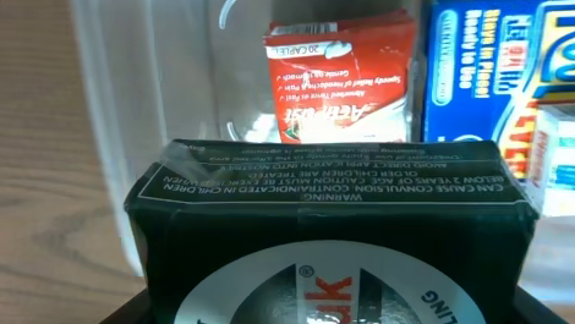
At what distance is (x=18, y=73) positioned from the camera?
240 mm

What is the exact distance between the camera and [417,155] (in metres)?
0.071

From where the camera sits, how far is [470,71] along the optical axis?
0.575 feet

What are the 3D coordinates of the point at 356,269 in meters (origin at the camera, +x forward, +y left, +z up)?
(0.061, -0.011, -0.017)

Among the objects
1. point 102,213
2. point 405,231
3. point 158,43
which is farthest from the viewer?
point 102,213

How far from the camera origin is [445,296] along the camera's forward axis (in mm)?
62

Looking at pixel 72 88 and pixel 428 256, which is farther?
pixel 72 88

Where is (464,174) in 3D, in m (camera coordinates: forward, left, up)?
(0.065, -0.030, -0.002)

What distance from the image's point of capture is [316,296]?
64 millimetres

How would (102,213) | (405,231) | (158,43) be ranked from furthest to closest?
1. (102,213)
2. (158,43)
3. (405,231)

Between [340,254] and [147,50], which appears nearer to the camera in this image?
[340,254]

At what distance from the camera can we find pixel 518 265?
5.9 cm

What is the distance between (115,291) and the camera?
306 mm

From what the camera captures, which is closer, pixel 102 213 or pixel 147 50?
pixel 147 50

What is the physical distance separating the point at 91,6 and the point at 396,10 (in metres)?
0.143

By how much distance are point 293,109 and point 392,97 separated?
46 millimetres

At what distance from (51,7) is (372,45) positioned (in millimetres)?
176

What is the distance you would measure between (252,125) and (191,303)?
0.175 meters

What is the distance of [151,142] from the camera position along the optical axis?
0.820 feet

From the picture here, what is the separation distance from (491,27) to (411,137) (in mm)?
64

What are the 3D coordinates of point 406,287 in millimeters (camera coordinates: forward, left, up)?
(62, -19, -20)

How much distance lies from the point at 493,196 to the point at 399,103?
12.5cm

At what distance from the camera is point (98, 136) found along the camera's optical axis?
25.2 cm
